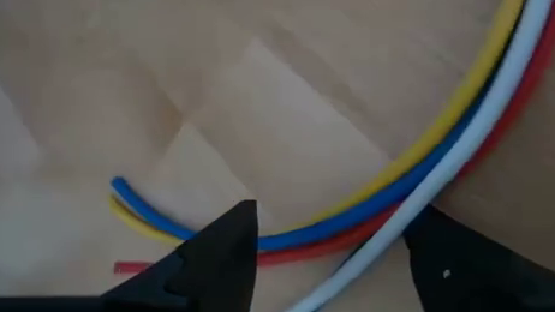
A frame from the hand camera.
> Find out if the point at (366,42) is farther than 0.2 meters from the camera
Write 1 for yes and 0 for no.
0
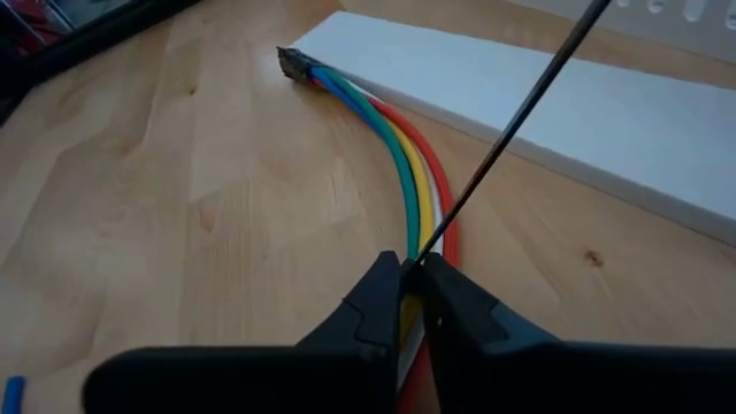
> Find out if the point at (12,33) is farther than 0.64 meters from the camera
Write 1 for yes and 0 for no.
0
